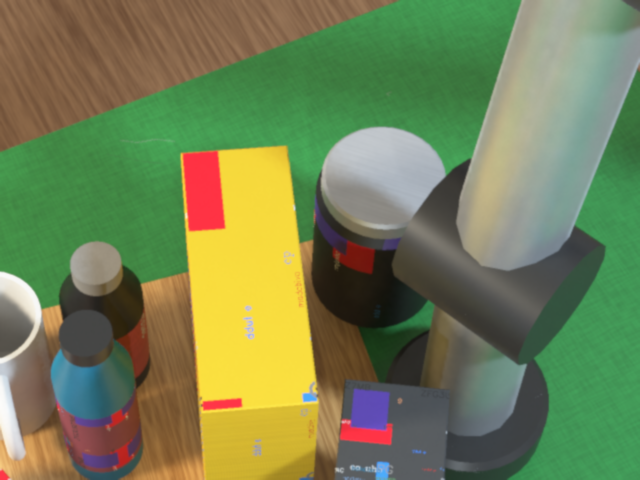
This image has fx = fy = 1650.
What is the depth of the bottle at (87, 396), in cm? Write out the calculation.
Actual span ≈ 4.6 cm
Edge pixels: (56, 401), (135, 389)
Span in the image = √((135 − 56)² + (401 − 389)²) = 80 px
Distance = focal length × actual span / span in the image = 1650 × 4.6 / 80 = 94.9 cm
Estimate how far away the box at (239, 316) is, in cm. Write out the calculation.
Actual span ≈ 6.1 cm
Edge pixels: (192, 320), (307, 311)
Span in the image = √((307 − 192)² + (320 − 311)²) = 115 px
Distance = focal length × actual span / span in the image = 1650 × 6.1 / 115 = 87.5 cm
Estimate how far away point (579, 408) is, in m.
1.08
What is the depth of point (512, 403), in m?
1.02
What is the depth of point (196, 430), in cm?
106.2
